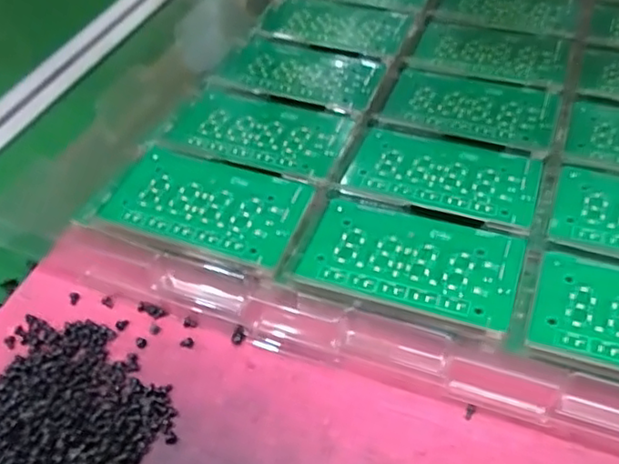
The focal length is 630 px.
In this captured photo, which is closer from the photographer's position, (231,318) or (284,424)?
(284,424)

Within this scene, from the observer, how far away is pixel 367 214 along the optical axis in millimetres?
345

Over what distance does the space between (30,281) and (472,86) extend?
29.7 cm

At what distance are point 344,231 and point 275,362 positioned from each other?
0.077 metres

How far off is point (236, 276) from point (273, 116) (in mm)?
128

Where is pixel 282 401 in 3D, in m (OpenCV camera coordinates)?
(-0.013, 0.080, 0.299)

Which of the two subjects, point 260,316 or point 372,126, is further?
point 372,126

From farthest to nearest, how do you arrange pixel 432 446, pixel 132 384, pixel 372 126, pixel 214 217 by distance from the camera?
1. pixel 372 126
2. pixel 214 217
3. pixel 132 384
4. pixel 432 446

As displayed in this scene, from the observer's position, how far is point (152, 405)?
0.298m

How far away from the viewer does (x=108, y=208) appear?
0.359 metres

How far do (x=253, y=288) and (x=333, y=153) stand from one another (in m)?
0.106

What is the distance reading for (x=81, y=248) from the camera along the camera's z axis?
0.358m

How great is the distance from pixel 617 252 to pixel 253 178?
7.79 inches

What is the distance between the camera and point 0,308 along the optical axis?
34.2 centimetres

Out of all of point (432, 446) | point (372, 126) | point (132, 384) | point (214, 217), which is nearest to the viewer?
point (432, 446)

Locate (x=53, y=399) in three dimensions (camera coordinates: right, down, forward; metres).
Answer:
(-0.117, 0.077, 0.297)

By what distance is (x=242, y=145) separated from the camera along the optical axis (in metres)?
0.387

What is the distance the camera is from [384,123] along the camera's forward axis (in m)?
0.400

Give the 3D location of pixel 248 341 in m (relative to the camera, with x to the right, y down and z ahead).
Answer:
(-0.030, 0.055, 0.320)

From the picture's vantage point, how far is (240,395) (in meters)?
0.302

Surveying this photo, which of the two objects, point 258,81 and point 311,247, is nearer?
point 311,247

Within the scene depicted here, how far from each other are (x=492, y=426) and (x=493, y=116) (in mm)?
202

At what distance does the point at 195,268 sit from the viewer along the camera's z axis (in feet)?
1.081
